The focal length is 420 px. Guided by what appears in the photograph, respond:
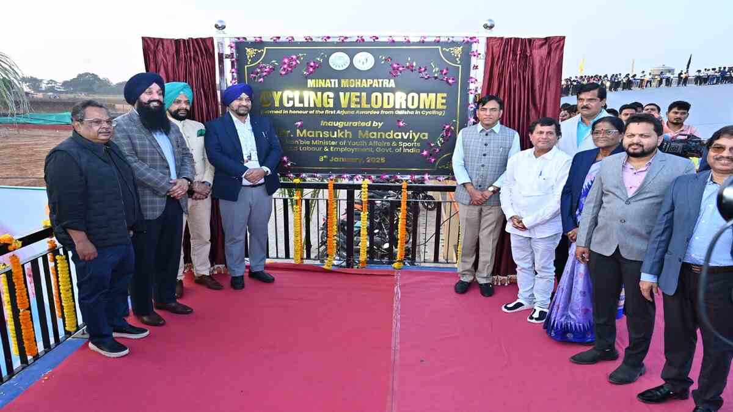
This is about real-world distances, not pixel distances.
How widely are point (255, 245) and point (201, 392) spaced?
4.94 ft

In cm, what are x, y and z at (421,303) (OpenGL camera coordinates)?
(41, -73, -317)

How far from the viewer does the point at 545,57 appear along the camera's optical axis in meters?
3.25

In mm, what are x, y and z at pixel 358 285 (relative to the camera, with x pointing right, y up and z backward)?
(-63, -654, -3473)

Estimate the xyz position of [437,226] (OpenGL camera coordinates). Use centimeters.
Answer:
(67, -19, -398)

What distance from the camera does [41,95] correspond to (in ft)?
61.7

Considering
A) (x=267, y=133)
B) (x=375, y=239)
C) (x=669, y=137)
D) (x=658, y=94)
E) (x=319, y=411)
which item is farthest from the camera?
(x=658, y=94)

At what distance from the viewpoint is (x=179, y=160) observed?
285 centimetres

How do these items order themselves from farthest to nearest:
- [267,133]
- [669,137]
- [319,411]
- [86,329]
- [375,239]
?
[375,239]
[669,137]
[267,133]
[86,329]
[319,411]

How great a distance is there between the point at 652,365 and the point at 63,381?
3161 mm

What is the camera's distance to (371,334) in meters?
2.71

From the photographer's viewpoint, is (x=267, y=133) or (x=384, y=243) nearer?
(x=267, y=133)

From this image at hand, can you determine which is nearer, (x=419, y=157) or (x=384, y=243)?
(x=419, y=157)

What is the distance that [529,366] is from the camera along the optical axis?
237cm

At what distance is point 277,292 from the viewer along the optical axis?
334 cm

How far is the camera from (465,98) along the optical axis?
135 inches

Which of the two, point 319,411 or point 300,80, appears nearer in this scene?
point 319,411

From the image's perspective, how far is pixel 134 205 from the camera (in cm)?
244

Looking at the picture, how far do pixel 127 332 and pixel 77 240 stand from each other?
2.57 ft

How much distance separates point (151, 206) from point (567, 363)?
8.73 ft

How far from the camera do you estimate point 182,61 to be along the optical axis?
3420mm

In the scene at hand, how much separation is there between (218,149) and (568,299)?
2.61 metres

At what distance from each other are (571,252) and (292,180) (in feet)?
7.44
